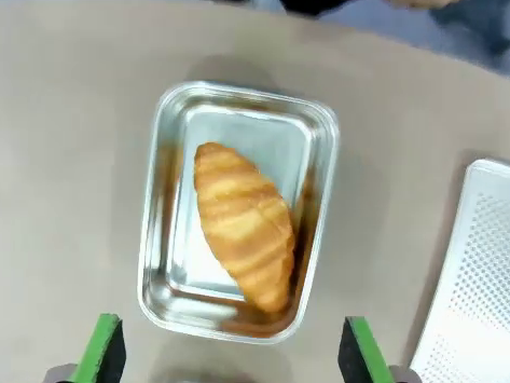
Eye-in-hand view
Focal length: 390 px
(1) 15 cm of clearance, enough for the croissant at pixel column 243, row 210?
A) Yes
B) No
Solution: A) Yes
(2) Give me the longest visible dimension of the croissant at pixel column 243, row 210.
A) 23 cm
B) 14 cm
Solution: B) 14 cm
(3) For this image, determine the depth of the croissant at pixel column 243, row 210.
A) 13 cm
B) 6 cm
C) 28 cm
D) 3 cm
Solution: C) 28 cm
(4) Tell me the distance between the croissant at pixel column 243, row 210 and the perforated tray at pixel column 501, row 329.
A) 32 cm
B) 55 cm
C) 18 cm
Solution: A) 32 cm
